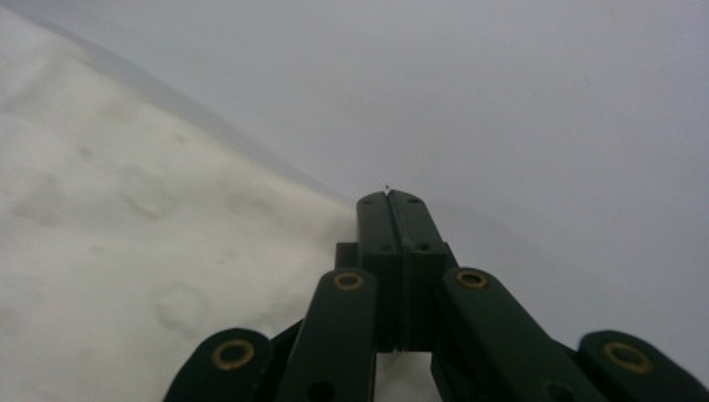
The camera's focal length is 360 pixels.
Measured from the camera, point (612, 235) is 4.4 inches away.
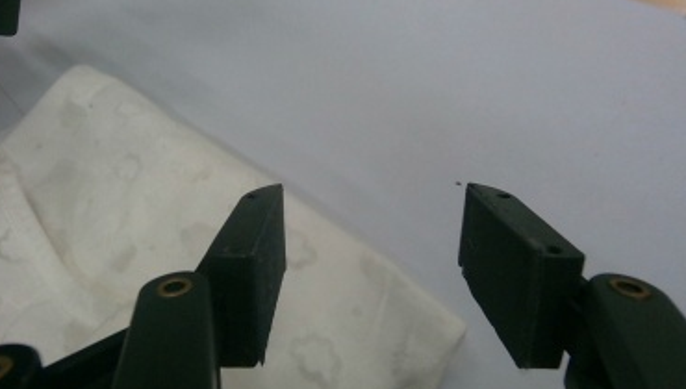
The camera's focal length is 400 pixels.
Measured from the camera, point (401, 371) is 5.3 inches away.
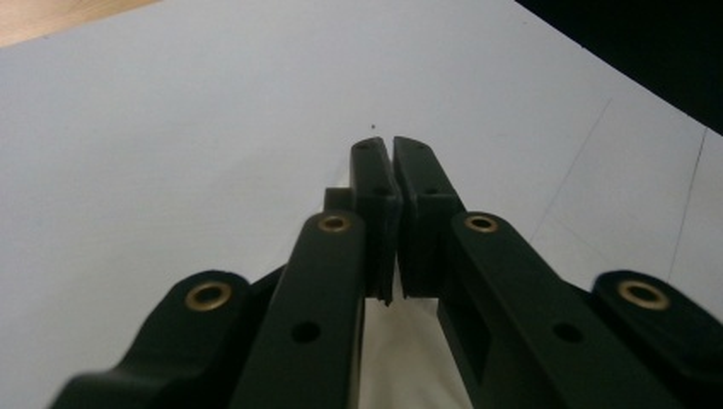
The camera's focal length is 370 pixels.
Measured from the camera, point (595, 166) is 11.5 inches away.
